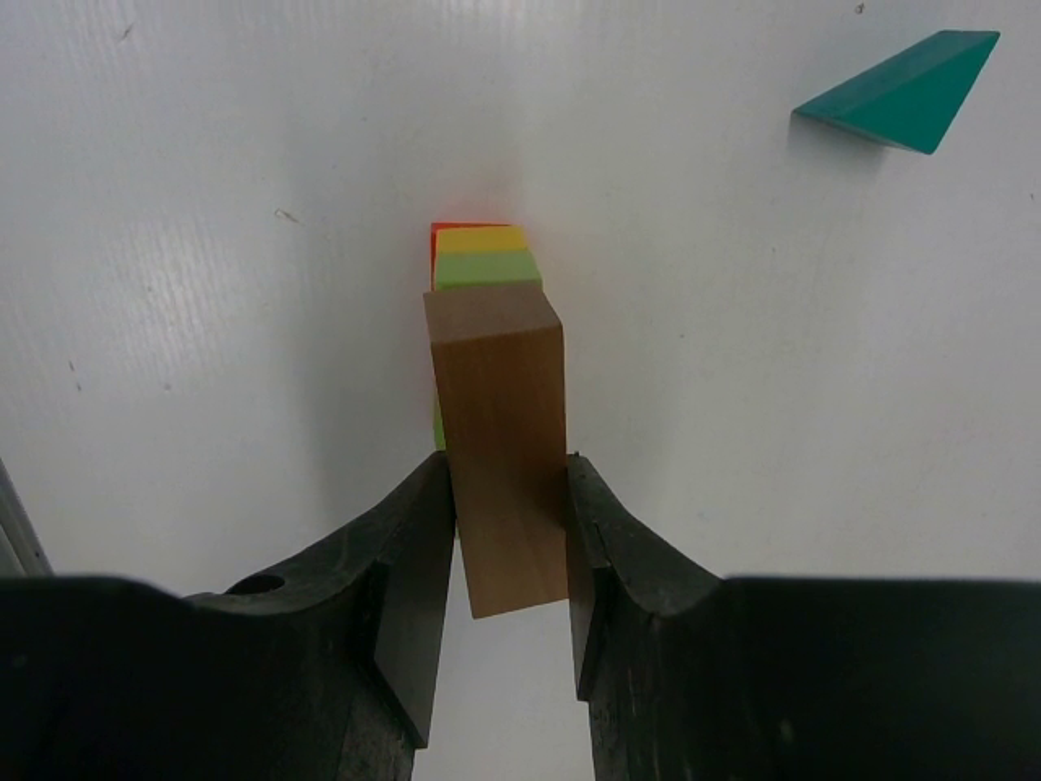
Query: If a bug swapped left and right in a detector, which object would it wrongly call the right one, the plain tan block at (496, 334) or the teal peaked block at (901, 104)?
Result: the plain tan block
Query: If the gripper drifted off the plain tan block at (496, 334) and ended up over the teal peaked block at (901, 104), which way did it drift, left or right?
Result: right
Query: Sorting the teal peaked block at (901, 104) and the plain tan block at (496, 334) by pixel row counted from the top, smallest first, which ends up first in the list: the plain tan block at (496, 334) or the teal peaked block at (901, 104)?
Result: the teal peaked block
Query: Flicking between left and right images of a stereo camera here, which would appear to jump less: the teal peaked block at (901, 104) or the plain tan block at (496, 334)?
Result: the teal peaked block
